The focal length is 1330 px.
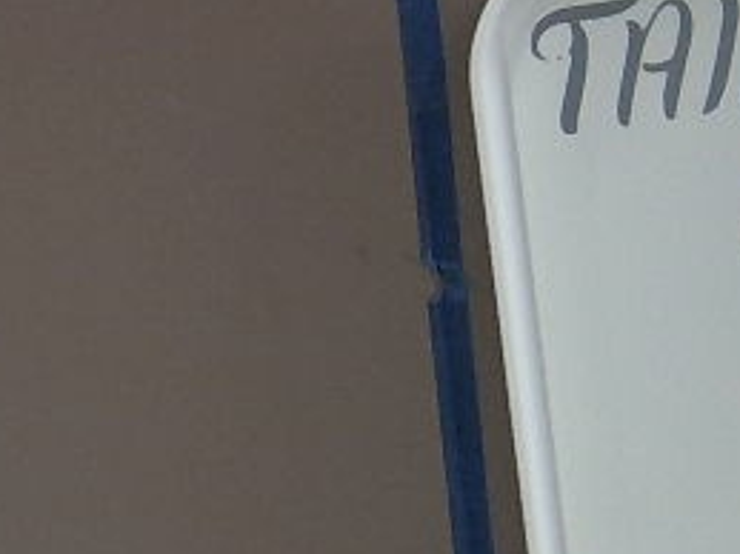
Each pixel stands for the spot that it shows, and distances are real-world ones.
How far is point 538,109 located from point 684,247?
49mm

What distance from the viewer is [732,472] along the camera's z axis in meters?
0.344

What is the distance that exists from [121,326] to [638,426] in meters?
0.130

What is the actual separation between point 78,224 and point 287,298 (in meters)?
0.055

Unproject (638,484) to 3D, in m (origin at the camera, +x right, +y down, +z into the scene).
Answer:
(0.065, 0.051, 0.342)

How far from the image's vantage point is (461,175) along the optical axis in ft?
1.093

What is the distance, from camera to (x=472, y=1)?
0.329 m

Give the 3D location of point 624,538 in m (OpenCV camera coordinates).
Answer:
(0.062, 0.065, 0.343)

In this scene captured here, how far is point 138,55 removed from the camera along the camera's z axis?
324mm

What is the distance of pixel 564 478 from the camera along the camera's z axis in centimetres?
34.0

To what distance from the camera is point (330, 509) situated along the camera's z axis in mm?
338

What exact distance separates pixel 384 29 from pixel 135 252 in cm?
8.2

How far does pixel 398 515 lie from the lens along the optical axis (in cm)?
34.0

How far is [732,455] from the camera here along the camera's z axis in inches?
13.51

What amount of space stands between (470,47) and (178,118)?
7.3 centimetres

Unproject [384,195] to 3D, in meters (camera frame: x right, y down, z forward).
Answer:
(0.003, -0.020, 0.332)

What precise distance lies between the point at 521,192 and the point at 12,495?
5.83 inches

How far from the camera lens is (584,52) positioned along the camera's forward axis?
331 millimetres
